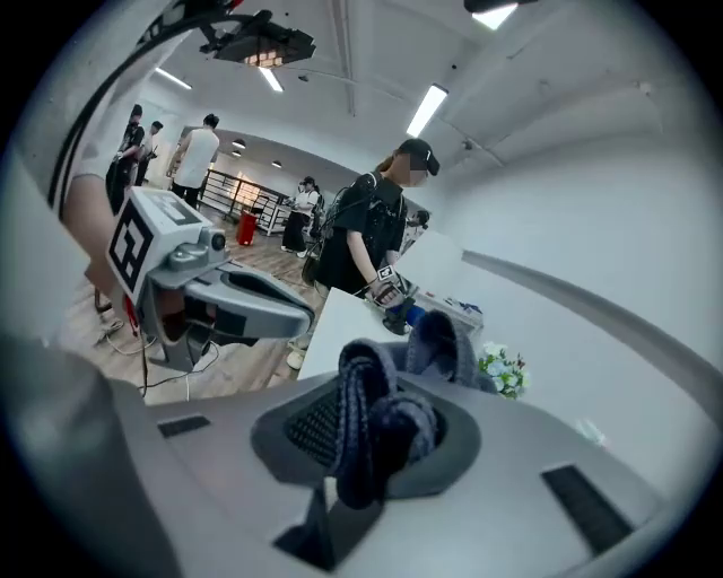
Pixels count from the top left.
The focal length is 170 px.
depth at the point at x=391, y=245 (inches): 35
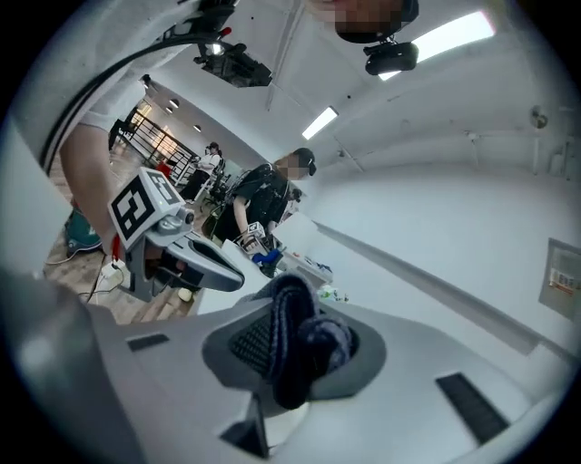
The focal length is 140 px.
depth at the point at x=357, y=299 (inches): 63
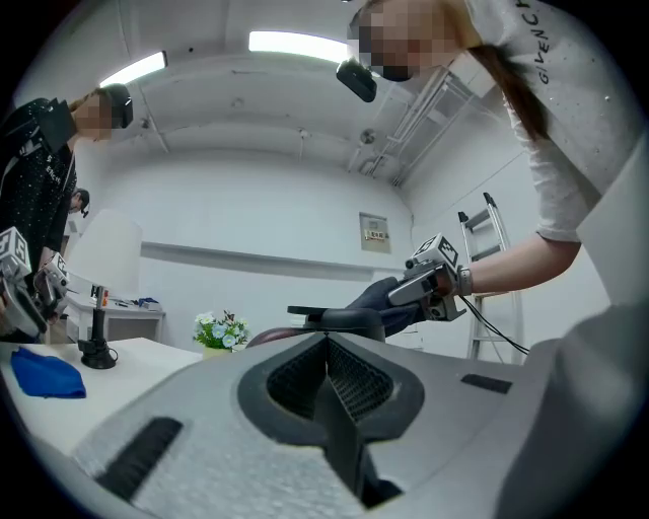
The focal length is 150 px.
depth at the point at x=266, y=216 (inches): 68
